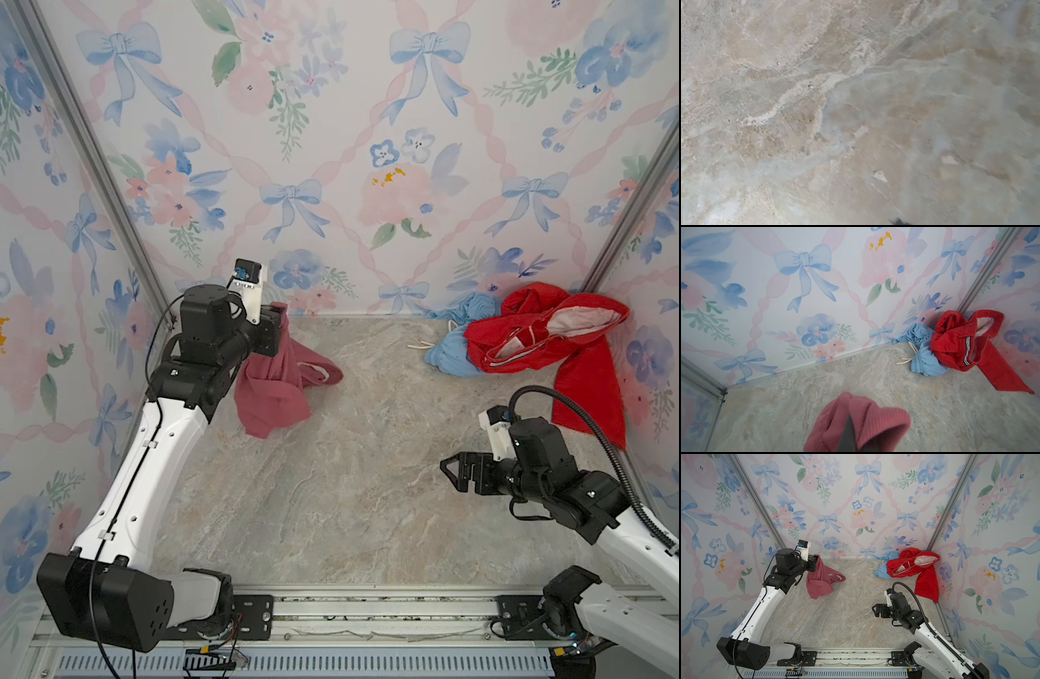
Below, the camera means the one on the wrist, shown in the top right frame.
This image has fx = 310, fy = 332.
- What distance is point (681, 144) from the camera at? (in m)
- 0.255 m
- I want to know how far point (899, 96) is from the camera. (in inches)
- 9.3 in
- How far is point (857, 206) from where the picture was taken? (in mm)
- 236 mm
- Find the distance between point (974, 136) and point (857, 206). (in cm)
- 8.5 cm
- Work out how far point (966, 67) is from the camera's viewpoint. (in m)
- 0.233 m
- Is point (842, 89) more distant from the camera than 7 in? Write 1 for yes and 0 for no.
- 1
